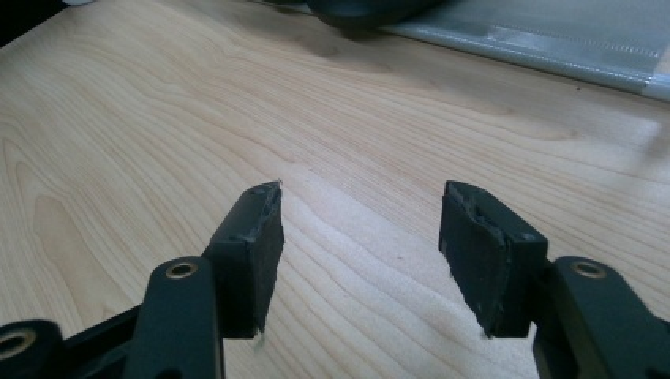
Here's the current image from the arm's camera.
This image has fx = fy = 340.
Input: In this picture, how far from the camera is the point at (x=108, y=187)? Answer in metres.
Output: It's about 0.236 m away.
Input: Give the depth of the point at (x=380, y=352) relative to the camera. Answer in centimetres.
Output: Its depth is about 14.0 cm.
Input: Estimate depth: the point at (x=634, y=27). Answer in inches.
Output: Roughly 7.8 in.
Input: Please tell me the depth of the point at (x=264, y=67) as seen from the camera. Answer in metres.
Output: That's 0.271 m.
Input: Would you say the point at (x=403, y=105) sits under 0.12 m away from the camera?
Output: No.
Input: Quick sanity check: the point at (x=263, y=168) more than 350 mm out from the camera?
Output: No.
